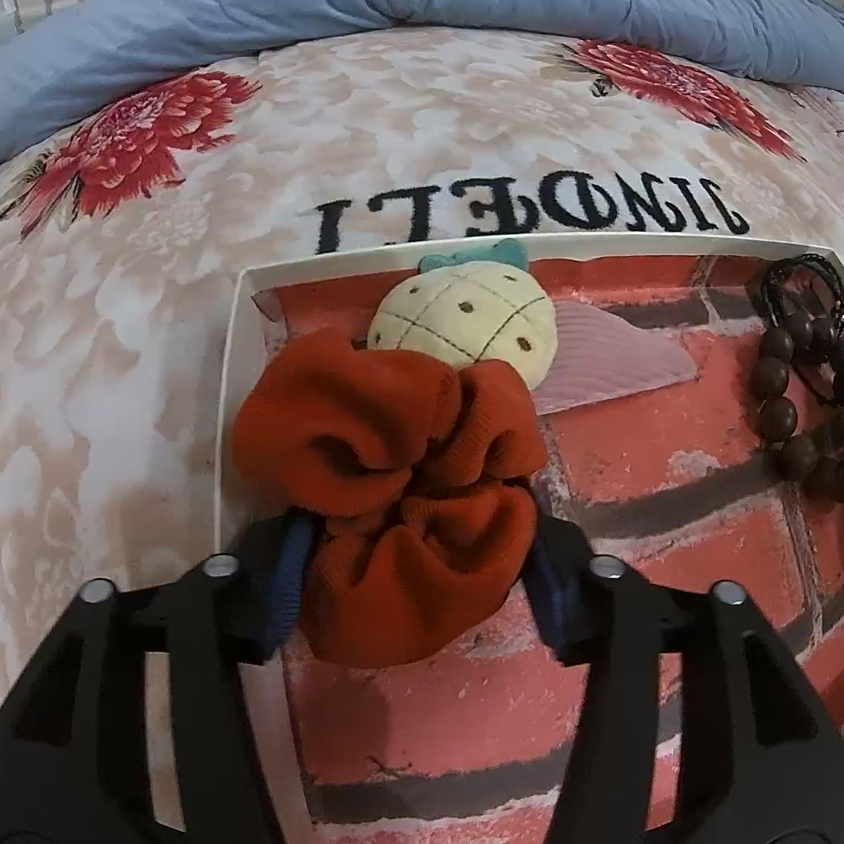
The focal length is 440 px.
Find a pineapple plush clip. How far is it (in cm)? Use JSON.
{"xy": [466, 321], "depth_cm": 11.9}
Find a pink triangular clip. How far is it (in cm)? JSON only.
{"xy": [609, 364], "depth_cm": 14.2}
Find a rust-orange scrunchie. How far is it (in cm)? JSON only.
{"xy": [390, 434], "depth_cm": 8.6}
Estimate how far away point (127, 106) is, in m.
0.33
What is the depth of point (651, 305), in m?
0.18
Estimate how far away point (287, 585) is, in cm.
8.0
